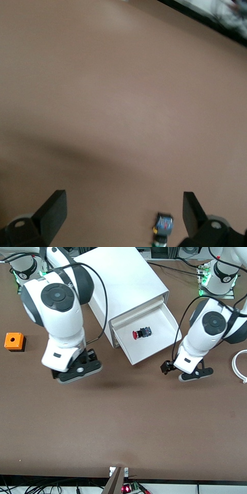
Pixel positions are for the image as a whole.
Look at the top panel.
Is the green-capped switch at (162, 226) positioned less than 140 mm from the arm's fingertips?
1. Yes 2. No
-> 2. No
